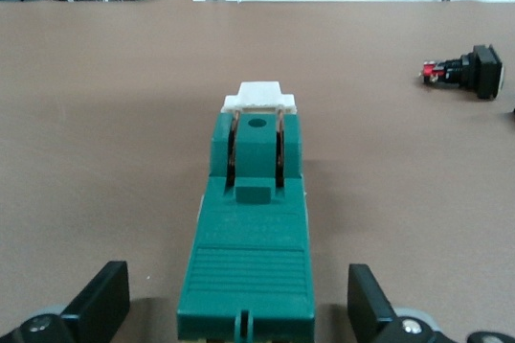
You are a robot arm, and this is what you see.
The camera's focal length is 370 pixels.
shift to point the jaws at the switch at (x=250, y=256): 0.6 centimetres right / 2.5 centimetres up
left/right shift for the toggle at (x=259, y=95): 0.9 centimetres right
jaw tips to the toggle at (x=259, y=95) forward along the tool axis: 4.7 centimetres
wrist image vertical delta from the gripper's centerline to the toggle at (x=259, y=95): 8.6 centimetres up
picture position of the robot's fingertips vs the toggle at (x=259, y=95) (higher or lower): lower
